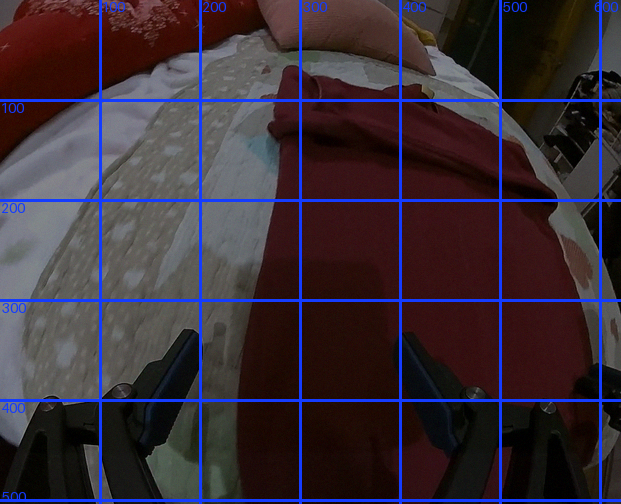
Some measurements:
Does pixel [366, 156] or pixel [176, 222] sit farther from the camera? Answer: pixel [366, 156]
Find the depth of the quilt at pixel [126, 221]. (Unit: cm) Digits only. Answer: 17.1
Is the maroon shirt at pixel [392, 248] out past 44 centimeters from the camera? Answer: No
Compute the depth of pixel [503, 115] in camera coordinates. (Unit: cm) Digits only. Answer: 55.4
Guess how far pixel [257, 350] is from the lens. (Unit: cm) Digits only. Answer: 13.8
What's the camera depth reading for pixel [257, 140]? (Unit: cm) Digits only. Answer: 25.8
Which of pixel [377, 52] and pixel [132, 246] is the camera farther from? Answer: pixel [377, 52]
